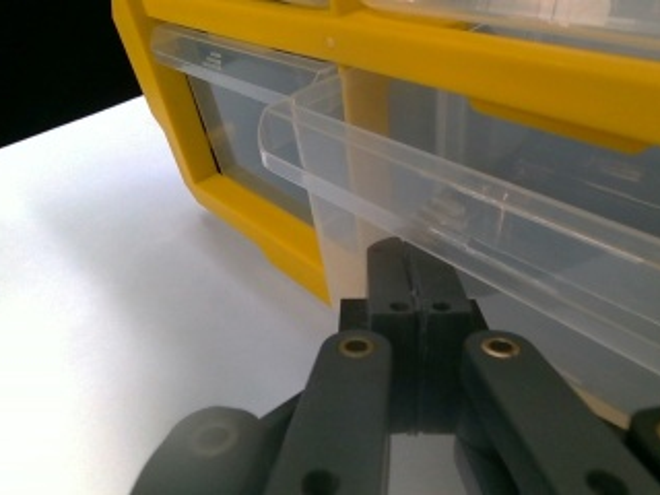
- Compute the depth of the point at (467,384) in camera coordinates. Measure in millimeters. No need to be exact. Return JSON.
- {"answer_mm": 68}
- Distance from camera to the point at (161,229) minus distance to the point at (407,238): what is it in millimeters? No need to be exact. Return JSON.
- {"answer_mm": 171}
- Is it the case that the point at (314,108) lies farther from the camera than the point at (246,54)? Return JSON.
- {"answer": false}
